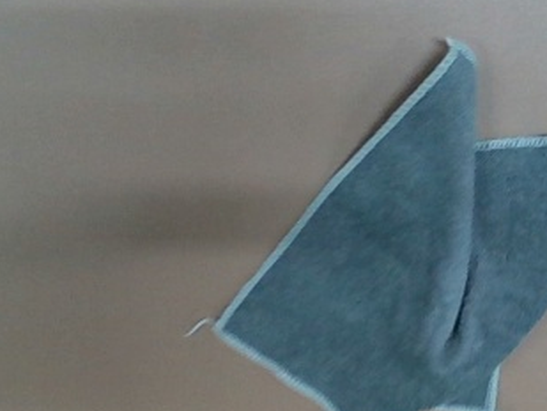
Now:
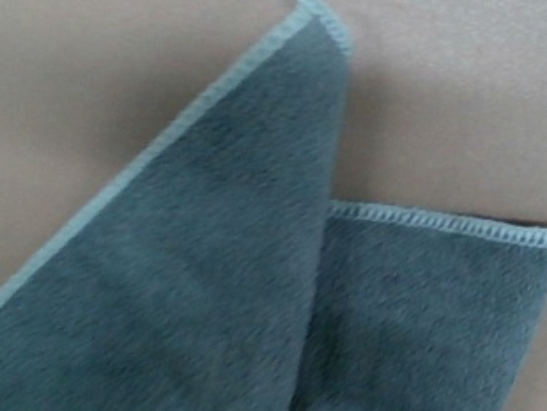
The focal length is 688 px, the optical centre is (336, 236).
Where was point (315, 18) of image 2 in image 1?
[459, 52]
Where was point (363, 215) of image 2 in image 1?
[491, 146]
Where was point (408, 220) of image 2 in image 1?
[515, 144]
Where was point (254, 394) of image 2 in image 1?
[448, 256]
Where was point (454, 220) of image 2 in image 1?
[541, 139]
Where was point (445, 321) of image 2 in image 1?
[546, 194]
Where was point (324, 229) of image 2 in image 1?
[475, 159]
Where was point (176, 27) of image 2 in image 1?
[378, 67]
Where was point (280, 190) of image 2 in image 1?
[450, 143]
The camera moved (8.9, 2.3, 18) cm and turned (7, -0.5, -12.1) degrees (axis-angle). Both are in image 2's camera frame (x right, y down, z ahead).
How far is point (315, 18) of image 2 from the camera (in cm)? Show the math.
In image 1: (459, 52)
Lens distortion: small
Corrected for the turn = (459, 52) rotated by (-7, 0.5, 12.1) degrees = (489, 168)
Parallax in x = 489 - 315 = 174 px
Pixels from centre = 489 - 336 = 153 px
Depth = (focal length * move right - pixels from centre * move ahead) / parallax = (688 * 8.9 - 153 * 18) / 174 = (6123.2 - 2754) / 174 = 3369.2 / 174 = 19.4 cm
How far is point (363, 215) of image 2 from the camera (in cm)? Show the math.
In image 1: (491, 146)
Lens distortion: small
Corrected for the turn = (491, 146) rotated by (-7, 0.5, 12.1) degrees = (503, 265)
Parallax in x = 503 - 363 = 140 px
Pixels from centre = 503 - 336 = 167 px
Depth = (focal length * move right - pixels from centre * move ahead) / parallax = (688 * 8.9 - 167 * 18) / 140 = (6123.2 - 3006) / 140 = 3117.2 / 140 = 22.3 cm
